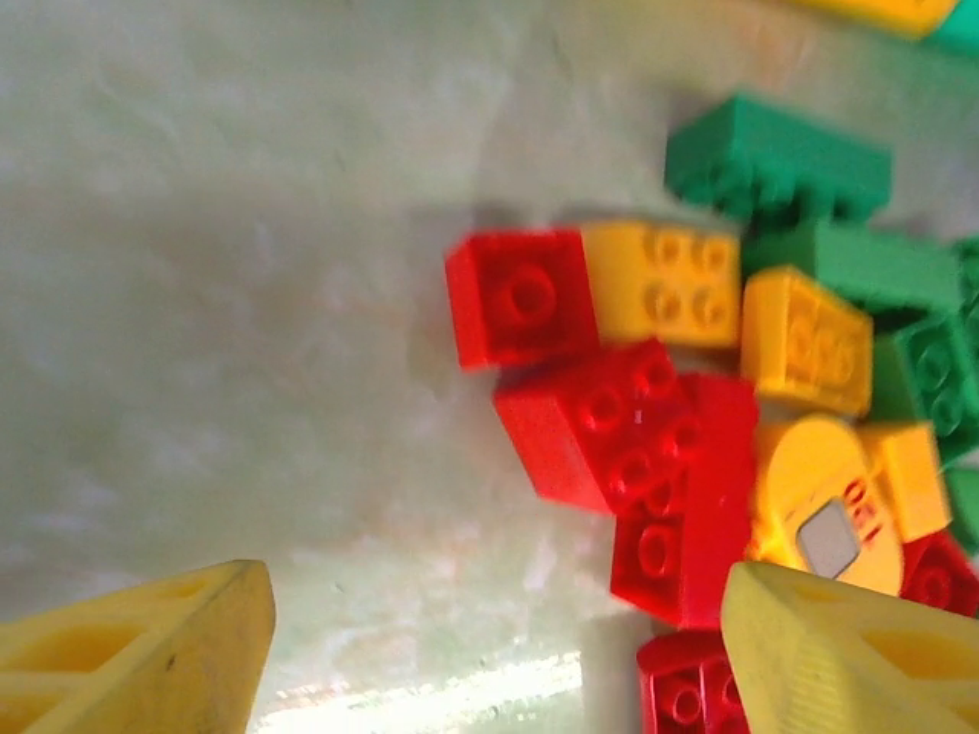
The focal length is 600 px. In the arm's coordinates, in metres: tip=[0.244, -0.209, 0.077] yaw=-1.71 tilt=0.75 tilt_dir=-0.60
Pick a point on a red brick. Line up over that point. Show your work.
Red brick: at (520, 298)
Spot straight below the gripper: (401, 514)
Gap right in the image: about 0.023 m
Gap up in the image: about 0.054 m
Image right, in the arm's axes = (cos(yaw), sin(yaw)) = (cos(-1.71), sin(-1.71)) = (-0.139, -0.990)
Image up, in the arm's axes = (-sin(yaw), cos(yaw)) = (0.990, -0.139)
Move = gap right * image right + gap up * image up = 0.023 * (-0.139, -0.990) + 0.054 * (0.990, -0.139) = (0.050, -0.030) m
New position = tip + move = (0.244, -0.209) + (0.050, -0.030) = (0.294, -0.239) m
Length of the move = sqrt(0.050^2 + (-0.030)^2) = 0.058 m
Lined up to begin with (within 0.02 m)? 0.058 >= 0.02, so no
